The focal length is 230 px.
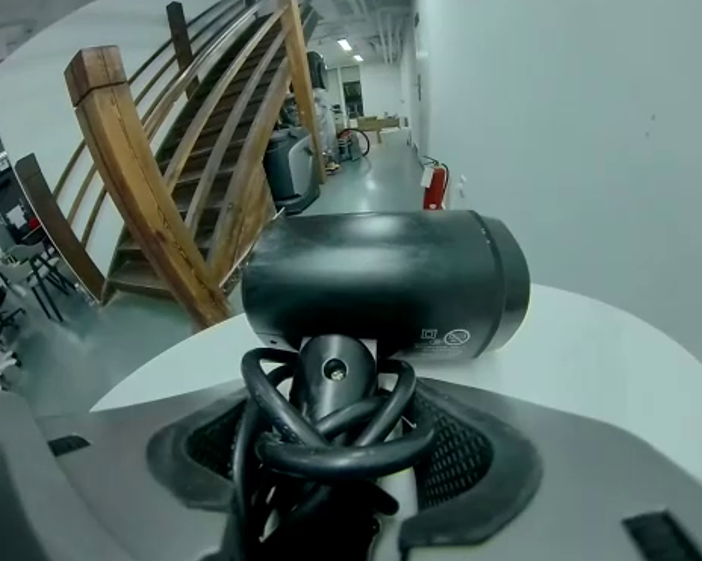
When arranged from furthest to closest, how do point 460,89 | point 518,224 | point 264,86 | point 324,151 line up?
point 324,151 → point 264,86 → point 460,89 → point 518,224

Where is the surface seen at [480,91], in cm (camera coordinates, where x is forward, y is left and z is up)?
(72.4, -57.1, 80.7)

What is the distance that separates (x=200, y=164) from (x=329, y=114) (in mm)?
1857

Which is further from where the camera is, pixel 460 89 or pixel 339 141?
pixel 339 141

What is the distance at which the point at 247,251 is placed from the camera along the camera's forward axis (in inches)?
56.84

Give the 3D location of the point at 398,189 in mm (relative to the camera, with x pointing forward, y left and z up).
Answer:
(2197, -495, 928)

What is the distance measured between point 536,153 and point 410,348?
2.304ft

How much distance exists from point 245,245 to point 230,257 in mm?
168

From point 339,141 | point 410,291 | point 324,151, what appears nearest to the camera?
point 410,291

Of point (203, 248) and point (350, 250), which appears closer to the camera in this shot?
point (350, 250)

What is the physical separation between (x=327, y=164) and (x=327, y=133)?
0.39 metres

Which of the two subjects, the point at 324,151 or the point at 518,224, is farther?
the point at 324,151

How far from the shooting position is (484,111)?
2.396 ft

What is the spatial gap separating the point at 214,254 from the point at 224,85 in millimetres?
943

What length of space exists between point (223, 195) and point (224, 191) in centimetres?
3.6

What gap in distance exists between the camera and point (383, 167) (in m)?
2.84

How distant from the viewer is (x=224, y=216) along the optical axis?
1192 mm

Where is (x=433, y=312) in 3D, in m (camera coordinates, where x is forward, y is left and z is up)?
(0.090, -0.034, -0.013)

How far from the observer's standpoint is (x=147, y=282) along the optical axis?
1365 millimetres

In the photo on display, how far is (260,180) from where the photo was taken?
148.9cm

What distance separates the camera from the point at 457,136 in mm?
1145

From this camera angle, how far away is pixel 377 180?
244.1 centimetres

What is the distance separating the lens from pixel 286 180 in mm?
1717
